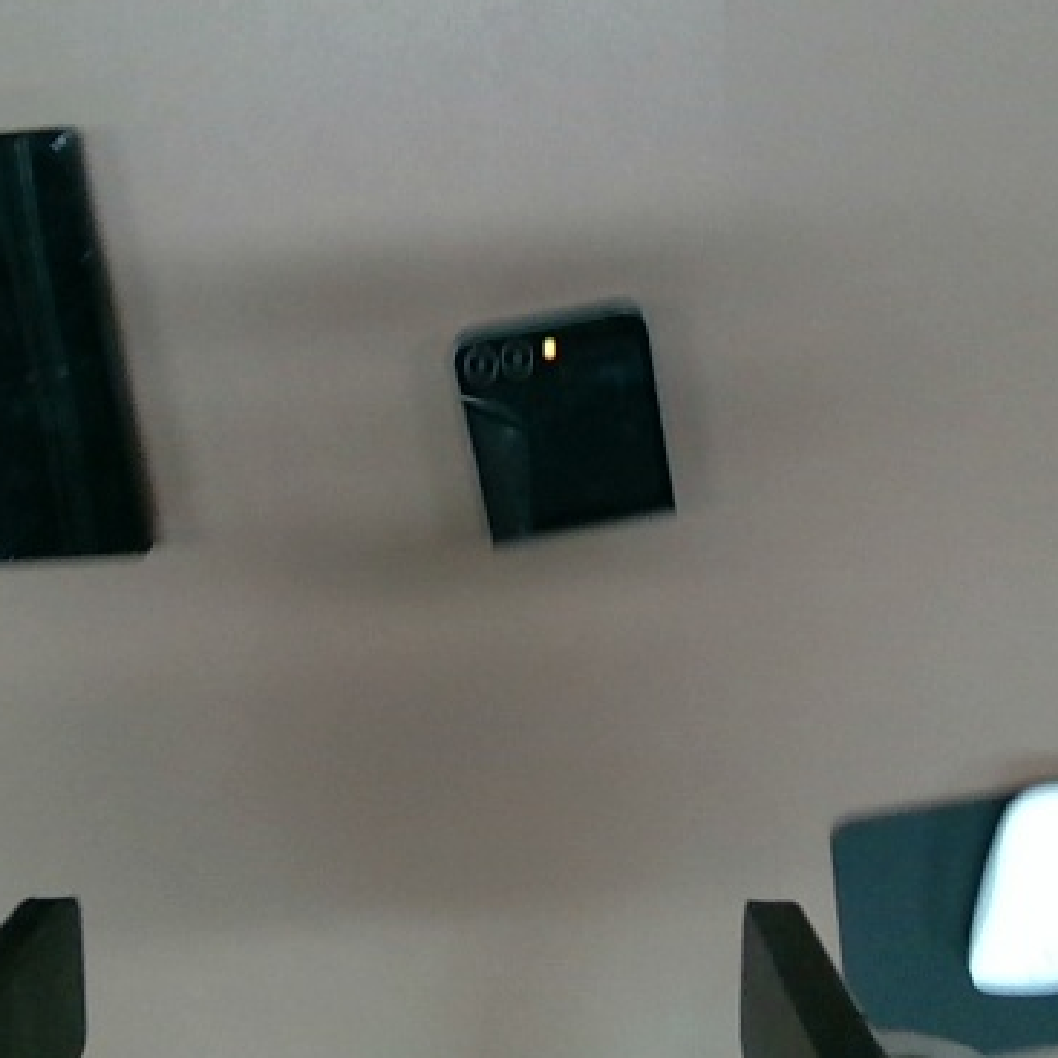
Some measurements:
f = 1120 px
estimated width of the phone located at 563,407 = 7.0 centimetres
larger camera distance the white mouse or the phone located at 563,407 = The white mouse
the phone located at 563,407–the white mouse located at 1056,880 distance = 30.6 centimetres
